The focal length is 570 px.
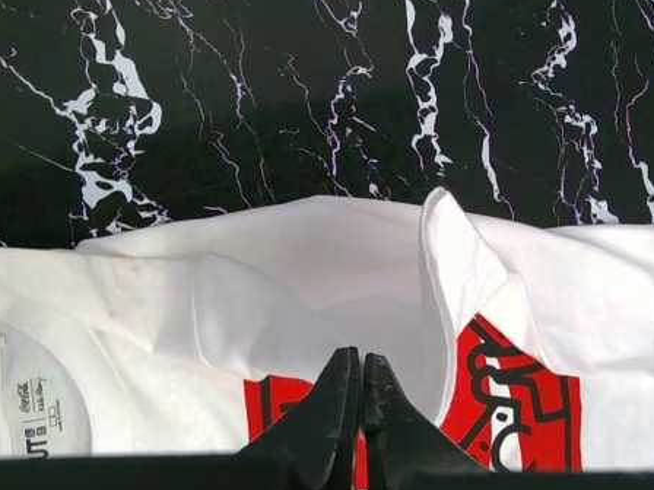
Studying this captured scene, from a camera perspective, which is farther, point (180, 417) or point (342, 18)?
point (342, 18)

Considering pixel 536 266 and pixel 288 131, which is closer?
pixel 288 131

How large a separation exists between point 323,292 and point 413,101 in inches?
5.93

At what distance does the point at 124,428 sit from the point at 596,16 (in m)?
0.46

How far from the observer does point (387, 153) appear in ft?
1.31

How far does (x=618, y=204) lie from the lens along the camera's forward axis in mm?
446

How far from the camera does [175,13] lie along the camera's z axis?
0.37 metres

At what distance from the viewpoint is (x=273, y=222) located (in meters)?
0.37

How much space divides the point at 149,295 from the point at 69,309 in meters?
0.04

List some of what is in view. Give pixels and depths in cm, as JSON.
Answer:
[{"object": "shirt", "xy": [632, 315], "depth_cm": 43.9}]

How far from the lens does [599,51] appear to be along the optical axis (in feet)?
1.48

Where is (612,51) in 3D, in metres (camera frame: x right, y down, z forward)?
(0.231, -0.157, 0.454)

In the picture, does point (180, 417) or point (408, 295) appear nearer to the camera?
point (180, 417)

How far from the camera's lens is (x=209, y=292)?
1.126 feet

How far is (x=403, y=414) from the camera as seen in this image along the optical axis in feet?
0.31

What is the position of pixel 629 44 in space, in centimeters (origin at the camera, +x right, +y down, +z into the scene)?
(24.8, -16.5, 45.9)

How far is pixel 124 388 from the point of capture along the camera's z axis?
344 millimetres

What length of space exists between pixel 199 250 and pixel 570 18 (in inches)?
13.24
